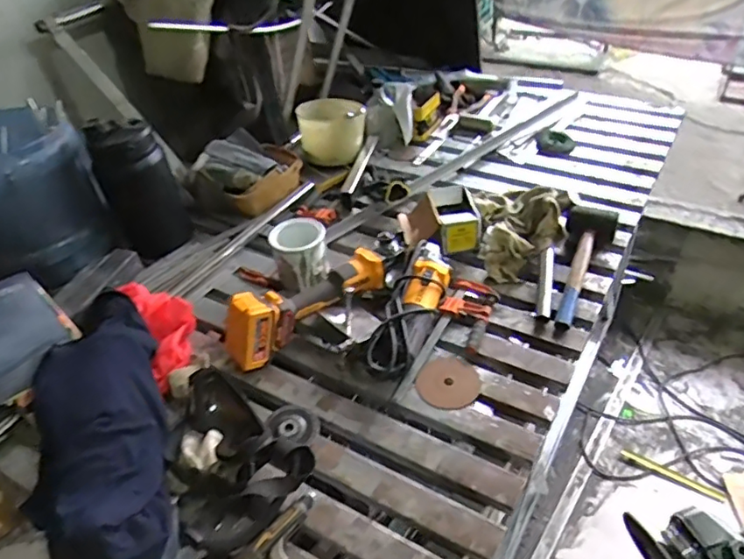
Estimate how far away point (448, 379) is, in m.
0.919
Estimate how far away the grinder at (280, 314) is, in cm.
100.8
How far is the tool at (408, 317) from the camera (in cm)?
100.6
